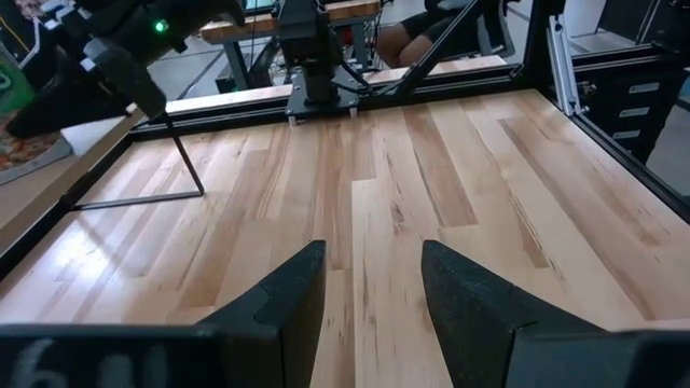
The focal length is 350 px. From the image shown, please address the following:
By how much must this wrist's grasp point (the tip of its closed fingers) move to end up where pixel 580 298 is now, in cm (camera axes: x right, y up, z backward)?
(18.2, -6.4, -17.5)

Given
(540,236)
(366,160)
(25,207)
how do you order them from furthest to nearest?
(366,160) → (540,236) → (25,207)

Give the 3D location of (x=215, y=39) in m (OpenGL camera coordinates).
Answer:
(-0.592, 0.708, -1.556)

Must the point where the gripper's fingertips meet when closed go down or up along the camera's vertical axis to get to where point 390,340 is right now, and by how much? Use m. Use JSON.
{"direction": "down", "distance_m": 0.096}

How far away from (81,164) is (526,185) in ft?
1.465

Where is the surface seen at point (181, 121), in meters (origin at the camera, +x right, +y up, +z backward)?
(-0.315, 0.145, -0.662)

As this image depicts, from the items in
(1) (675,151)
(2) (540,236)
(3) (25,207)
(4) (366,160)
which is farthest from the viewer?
(1) (675,151)

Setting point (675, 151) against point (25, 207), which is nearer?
point (25, 207)

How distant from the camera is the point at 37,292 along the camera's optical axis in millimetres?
379

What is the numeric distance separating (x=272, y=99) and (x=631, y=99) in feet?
2.094

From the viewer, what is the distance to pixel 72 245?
1.437 feet

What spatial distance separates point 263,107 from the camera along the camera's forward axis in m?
0.666

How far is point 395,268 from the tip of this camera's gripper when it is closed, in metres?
0.235

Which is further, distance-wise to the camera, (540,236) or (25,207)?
(540,236)

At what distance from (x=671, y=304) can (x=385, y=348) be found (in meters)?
0.226

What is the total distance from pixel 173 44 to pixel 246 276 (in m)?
0.228

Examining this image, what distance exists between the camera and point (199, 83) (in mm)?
3243

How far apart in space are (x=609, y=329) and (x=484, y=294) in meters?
0.271

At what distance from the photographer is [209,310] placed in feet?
1.079

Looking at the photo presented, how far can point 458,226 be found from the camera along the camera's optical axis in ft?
1.209

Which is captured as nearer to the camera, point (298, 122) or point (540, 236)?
point (540, 236)

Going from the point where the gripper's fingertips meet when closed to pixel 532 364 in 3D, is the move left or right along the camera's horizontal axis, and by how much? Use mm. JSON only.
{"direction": "right", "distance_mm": 19}

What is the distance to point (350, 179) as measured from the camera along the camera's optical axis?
1.522ft

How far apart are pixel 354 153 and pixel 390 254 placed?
0.205 metres

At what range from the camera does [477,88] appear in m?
0.602

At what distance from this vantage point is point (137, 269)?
15.20 inches

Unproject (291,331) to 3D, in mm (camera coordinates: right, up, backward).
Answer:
(-10, -24, -62)
